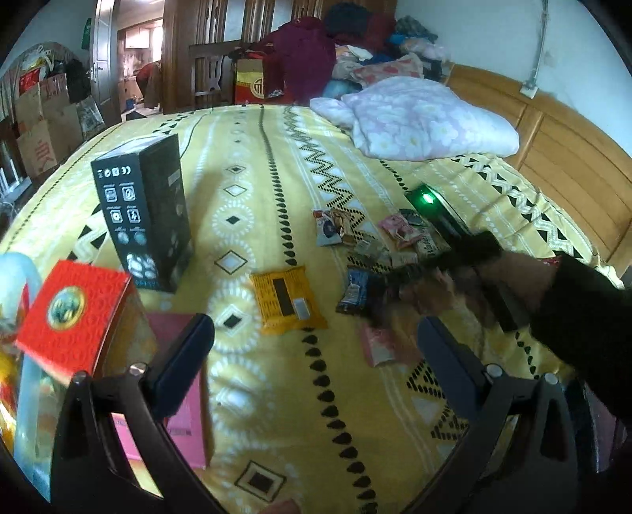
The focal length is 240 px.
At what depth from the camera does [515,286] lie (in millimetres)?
194

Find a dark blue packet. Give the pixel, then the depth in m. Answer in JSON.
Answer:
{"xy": [356, 291], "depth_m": 0.314}

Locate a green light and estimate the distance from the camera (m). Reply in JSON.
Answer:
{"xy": [427, 197], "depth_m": 0.251}

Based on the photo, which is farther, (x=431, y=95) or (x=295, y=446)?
(x=431, y=95)

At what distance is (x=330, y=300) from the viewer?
1.033 ft

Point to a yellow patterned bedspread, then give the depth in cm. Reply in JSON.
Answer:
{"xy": [277, 178], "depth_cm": 52.7}

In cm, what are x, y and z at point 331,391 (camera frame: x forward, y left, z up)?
(22.4, -2.0, -14.7)

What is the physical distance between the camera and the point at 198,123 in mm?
761

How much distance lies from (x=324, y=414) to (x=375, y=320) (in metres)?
0.137

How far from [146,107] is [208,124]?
3.521 meters

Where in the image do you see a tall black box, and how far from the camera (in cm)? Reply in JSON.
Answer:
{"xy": [146, 214], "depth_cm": 20.9}

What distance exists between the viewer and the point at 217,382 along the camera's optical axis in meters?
0.214

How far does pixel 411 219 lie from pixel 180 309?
0.431 meters

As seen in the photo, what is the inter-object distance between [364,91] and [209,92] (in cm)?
125.0

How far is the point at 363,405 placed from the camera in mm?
215

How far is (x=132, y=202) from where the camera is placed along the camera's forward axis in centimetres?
19.7

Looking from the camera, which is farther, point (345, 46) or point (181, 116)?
point (345, 46)

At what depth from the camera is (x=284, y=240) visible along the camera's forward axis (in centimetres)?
38.7

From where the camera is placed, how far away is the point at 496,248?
0.209 meters

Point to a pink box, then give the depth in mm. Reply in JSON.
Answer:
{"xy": [186, 419], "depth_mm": 164}

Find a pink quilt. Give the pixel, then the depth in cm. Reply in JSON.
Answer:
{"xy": [427, 119], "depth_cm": 67.4}

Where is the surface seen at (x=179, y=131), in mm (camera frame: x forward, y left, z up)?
(700, 476, 430)

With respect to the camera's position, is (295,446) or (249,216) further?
(249,216)
